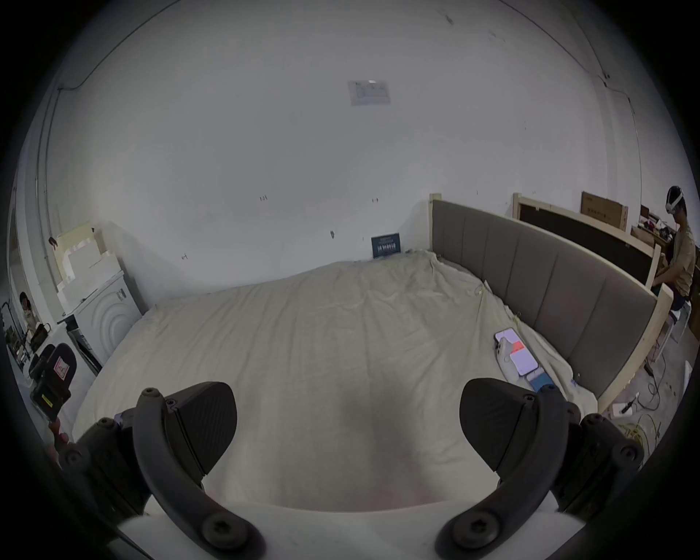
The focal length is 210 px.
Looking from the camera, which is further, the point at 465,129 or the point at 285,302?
the point at 465,129

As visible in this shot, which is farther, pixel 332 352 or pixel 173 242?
pixel 173 242

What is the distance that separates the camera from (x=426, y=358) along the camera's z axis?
51.7 cm

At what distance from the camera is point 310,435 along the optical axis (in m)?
0.38

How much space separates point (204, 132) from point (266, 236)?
2.437 feet

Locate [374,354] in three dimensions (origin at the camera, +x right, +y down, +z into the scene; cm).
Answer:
(7.0, 21.2, 57.0)

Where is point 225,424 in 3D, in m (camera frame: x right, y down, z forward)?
(-0.057, 0.066, 0.069)

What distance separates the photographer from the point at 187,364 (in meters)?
0.57

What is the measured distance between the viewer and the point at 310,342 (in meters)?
0.65

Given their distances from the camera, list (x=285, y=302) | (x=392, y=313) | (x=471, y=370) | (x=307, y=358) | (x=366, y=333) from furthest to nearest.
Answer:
(x=285, y=302)
(x=392, y=313)
(x=366, y=333)
(x=307, y=358)
(x=471, y=370)

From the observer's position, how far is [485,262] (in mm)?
693

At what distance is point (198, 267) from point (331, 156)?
1.05 meters

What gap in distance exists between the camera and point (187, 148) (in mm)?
781

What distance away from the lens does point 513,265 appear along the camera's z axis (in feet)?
1.80

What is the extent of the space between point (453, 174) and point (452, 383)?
3.936 ft

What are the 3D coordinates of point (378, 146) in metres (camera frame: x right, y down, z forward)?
(0.155, -0.734, 0.975)

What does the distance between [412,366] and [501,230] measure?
0.55m

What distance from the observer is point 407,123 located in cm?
92.6

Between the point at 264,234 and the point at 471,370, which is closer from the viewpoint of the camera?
the point at 471,370

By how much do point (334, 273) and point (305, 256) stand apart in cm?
23.5

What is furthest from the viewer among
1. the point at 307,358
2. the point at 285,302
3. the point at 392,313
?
the point at 285,302

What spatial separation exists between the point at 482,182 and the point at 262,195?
1397mm

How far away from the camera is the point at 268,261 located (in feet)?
3.83
